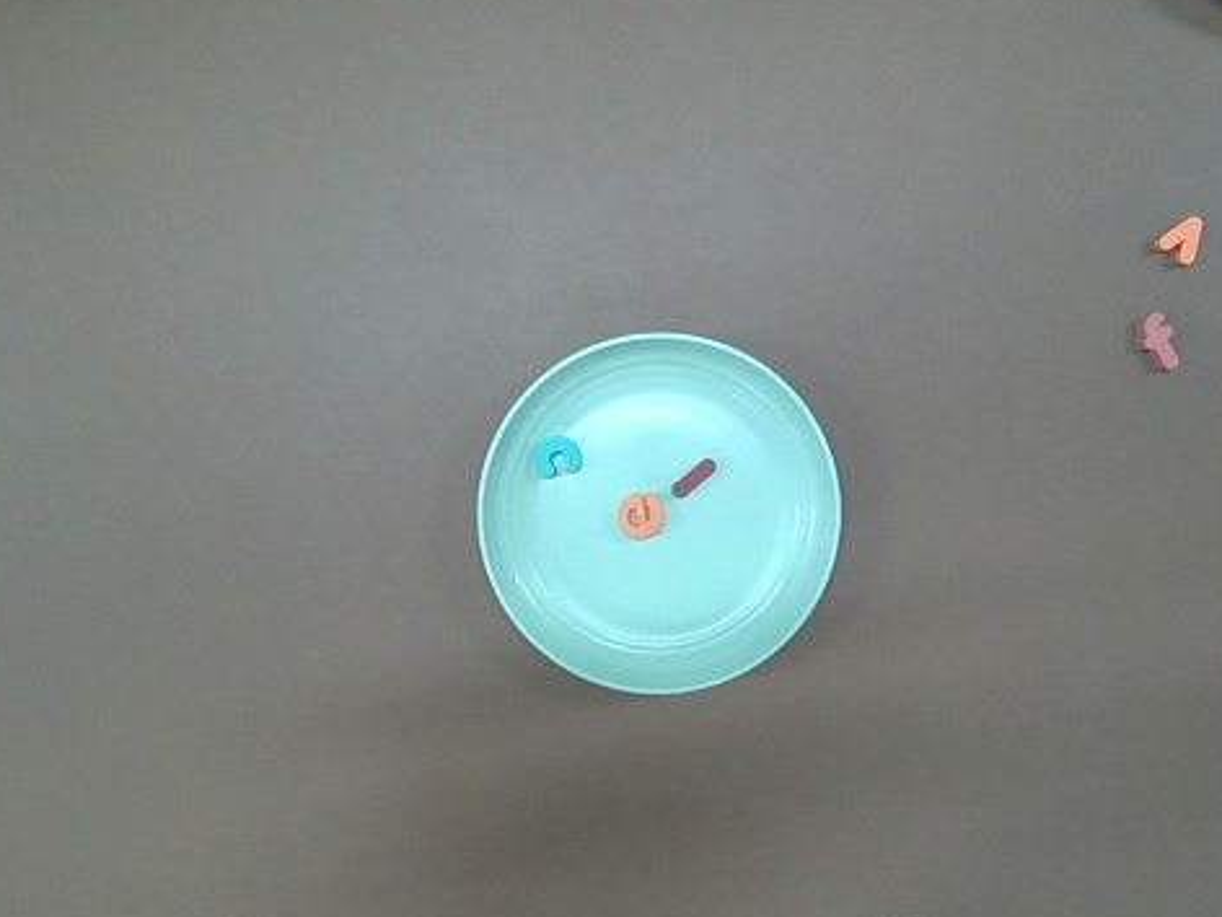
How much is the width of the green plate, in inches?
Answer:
About 7.8 in
